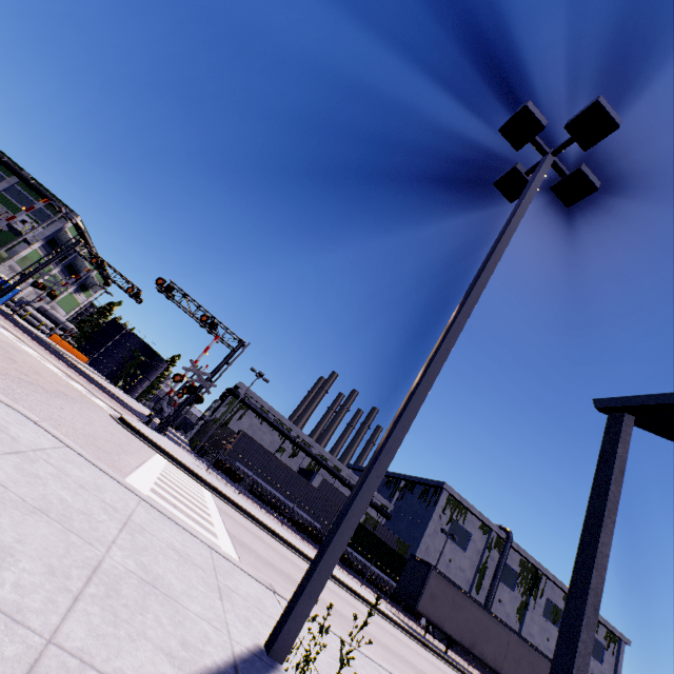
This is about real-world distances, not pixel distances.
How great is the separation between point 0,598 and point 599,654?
7960 centimetres

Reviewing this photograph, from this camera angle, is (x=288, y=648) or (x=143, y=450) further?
(x=143, y=450)

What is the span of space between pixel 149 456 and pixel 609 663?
7674cm

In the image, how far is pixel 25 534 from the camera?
2180mm

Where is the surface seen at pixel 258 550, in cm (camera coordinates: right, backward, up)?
(-230, -987, -624)

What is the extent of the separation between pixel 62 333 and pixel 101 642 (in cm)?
6871

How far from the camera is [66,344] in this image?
52.4m

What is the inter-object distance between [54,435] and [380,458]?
4487mm

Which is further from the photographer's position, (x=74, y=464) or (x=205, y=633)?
(x=74, y=464)

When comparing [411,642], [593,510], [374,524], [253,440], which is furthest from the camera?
[374,524]

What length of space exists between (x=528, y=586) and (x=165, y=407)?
56510mm

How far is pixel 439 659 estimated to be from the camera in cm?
1820

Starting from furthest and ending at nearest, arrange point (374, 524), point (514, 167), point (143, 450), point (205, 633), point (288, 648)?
point (374, 524) → point (143, 450) → point (514, 167) → point (288, 648) → point (205, 633)

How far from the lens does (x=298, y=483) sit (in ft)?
105

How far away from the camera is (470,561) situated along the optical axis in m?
46.0

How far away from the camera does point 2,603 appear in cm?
157

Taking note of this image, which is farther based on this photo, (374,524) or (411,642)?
(374,524)

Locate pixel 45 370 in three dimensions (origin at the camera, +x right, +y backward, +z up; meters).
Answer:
(-12.08, -13.98, -1.38)

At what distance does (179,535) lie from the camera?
4.54 meters

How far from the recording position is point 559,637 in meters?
4.26

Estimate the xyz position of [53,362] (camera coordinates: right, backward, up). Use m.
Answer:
(-16.73, -19.86, -1.52)

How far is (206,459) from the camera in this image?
138ft

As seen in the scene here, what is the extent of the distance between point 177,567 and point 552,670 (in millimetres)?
4633
